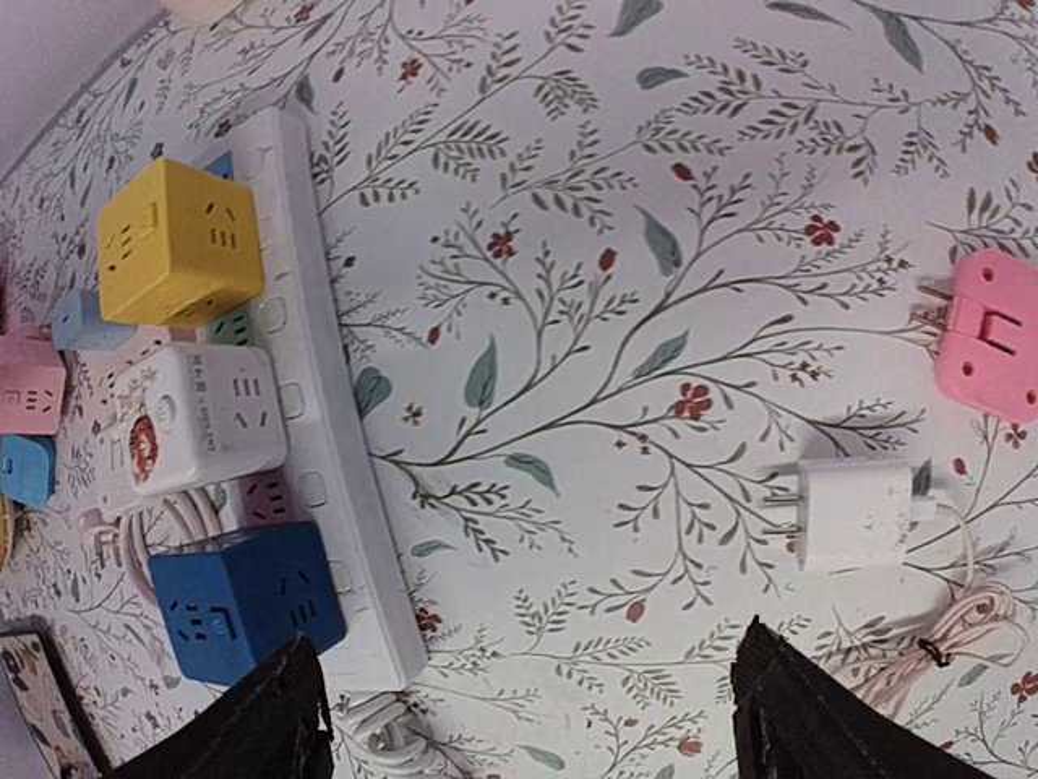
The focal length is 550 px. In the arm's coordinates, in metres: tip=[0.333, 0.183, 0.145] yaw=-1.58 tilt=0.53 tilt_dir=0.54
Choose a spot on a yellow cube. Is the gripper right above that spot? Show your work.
Yellow cube: at (179, 239)
Where the gripper would land: (622, 510)
Offset right in the picture: about -0.163 m
Offset up in the picture: about 0.118 m
Picture right, in the arm's axes = (cos(yaw), sin(yaw)) = (cos(-1.58), sin(-1.58)) = (-0.009, -1.000)
Picture up, in the arm's axes = (-sin(yaw), cos(yaw)) = (1.000, -0.009)
Move = offset right * picture right + offset up * picture up = -0.163 * (-0.009, -1.000) + 0.118 * (1.000, -0.009) = (0.119, 0.162) m
New position = tip + move = (0.333, 0.183) + (0.119, 0.162) = (0.452, 0.345) m
Length of the move = sqrt(0.119^2 + 0.162^2) = 0.201 m
Lined up (within 0.02 m)? 0.201 >= 0.02, so no
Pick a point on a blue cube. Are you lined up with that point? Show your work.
Blue cube: at (239, 591)
Where the gripper would land: (622, 510)
Offset right in the picture: about -0.131 m
Offset up in the picture: about -0.022 m
Picture right, in the arm's axes = (cos(yaw), sin(yaw)) = (cos(-1.58), sin(-1.58)) = (-0.009, -1.000)
Picture up, in the arm's axes = (-sin(yaw), cos(yaw)) = (1.000, -0.009)
Move = offset right * picture right + offset up * picture up = -0.131 * (-0.009, -1.000) + (-0.022) * (1.000, -0.009) = (-0.021, 0.131) m
New position = tip + move = (0.333, 0.183) + (-0.021, 0.131) = (0.312, 0.314) m
Length of the move = sqrt((-0.021)^2 + 0.131^2) = 0.133 m
Lined up (within 0.02 m)? 0.133 >= 0.02, so no
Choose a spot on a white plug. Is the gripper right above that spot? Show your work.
White plug: at (860, 510)
Where the gripper would land: (622, 510)
Offset right in the picture: about 0.093 m
Offset up in the picture: about 0.005 m
Picture right, in the arm's axes = (cos(yaw), sin(yaw)) = (cos(-1.58), sin(-1.58)) = (-0.009, -1.000)
Picture up, in the arm's axes = (-sin(yaw), cos(yaw)) = (1.000, -0.009)
Move = offset right * picture right + offset up * picture up = 0.093 * (-0.009, -1.000) + 0.005 * (1.000, -0.009) = (0.004, -0.093) m
New position = tip + move = (0.333, 0.183) + (0.004, -0.093) = (0.337, 0.090) m
Length of the move = sqrt(0.004^2 + (-0.093)^2) = 0.093 m
Lined up (within 0.02 m)? 0.093 >= 0.02, so no
